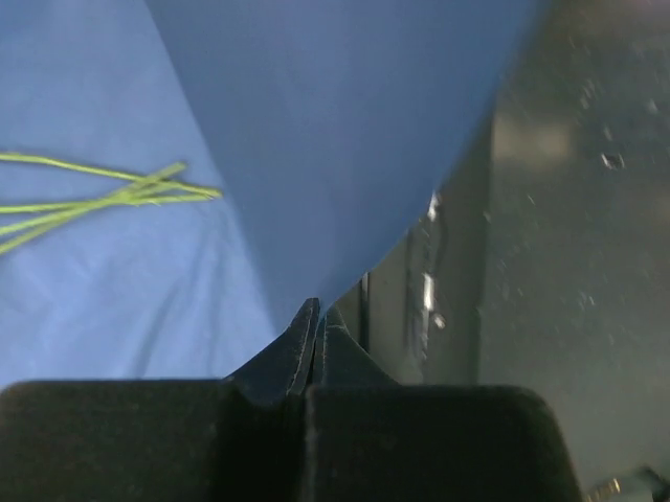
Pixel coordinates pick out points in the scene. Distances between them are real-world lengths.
Question: Between the spot at (472,213) and the spot at (305,129), how far is it?
Answer: 18.5 centimetres

Question: So how far is the spot at (505,107) from the spot at (86,58)?
Answer: 37.4 centimetres

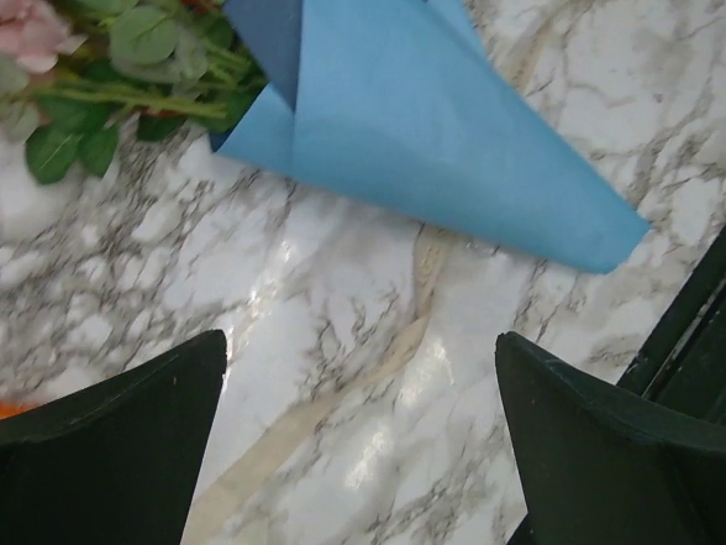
Question: Between the spot at (166,328) and the spot at (571,314), how far is it?
Answer: 31.1 centimetres

Question: So how far is the spot at (136,414) from the spot at (221,324)?
Answer: 27.0 centimetres

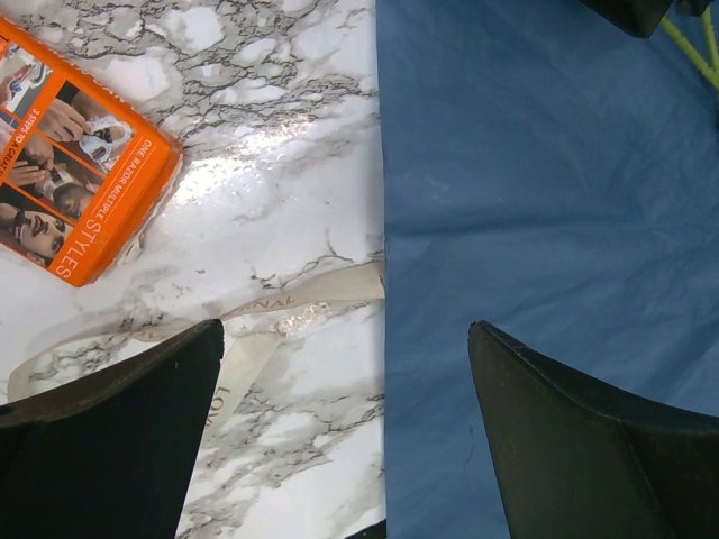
Question: Between the spot at (315,411) and the spot at (21,156), how far is it?
Answer: 23.1 centimetres

Question: So how far is the spot at (475,18) from the spot at (426,431)?
Answer: 27.6 centimetres

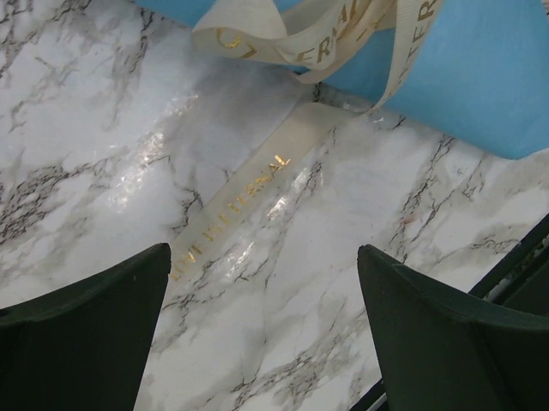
Question: Between the spot at (400,30) and the spot at (511,331), how far is it?
Answer: 11.8 centimetres

Question: So how far is the spot at (478,22) from the spot at (442,51)?
Answer: 2.2 centimetres

